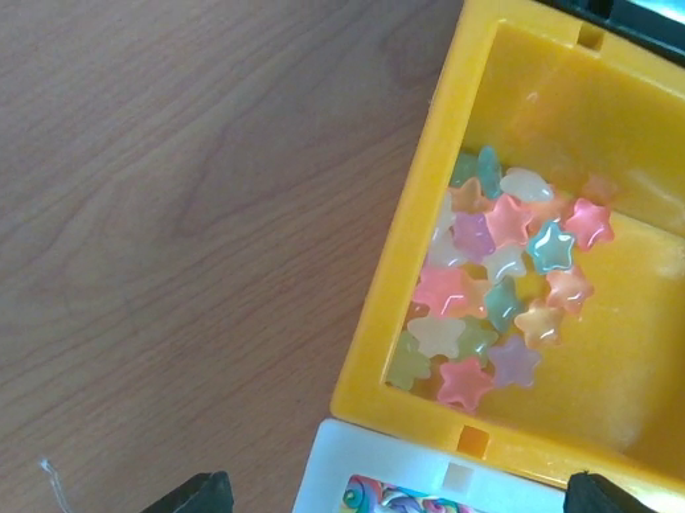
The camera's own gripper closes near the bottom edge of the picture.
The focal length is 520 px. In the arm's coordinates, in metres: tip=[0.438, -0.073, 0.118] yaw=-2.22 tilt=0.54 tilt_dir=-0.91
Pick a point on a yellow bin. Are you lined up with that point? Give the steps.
Yellow bin: pixel (683, 393)
Where the gripper would land: (376, 464)
Gap right in the image ≈ 0.137 m
Gap up in the image ≈ 0.015 m
Image right, in the arm's axes = (cos(yaw), sin(yaw)) = (cos(-2.22), sin(-2.22)) = (-0.605, -0.797)
Image up, in the arm's axes = (-sin(yaw), cos(yaw)) = (0.797, -0.605)
Move = gap right * image right + gap up * image up = 0.137 * (-0.605, -0.797) + 0.015 * (0.797, -0.605) = (-0.071, -0.118) m
New position = tip + move = (0.438, -0.073) + (-0.071, -0.118) = (0.367, -0.191) m
Distance to move = sqrt((-0.071)^2 + (-0.118)^2) = 0.138 m
Lined up (within 0.02 m)? 0.138 >= 0.02, so no
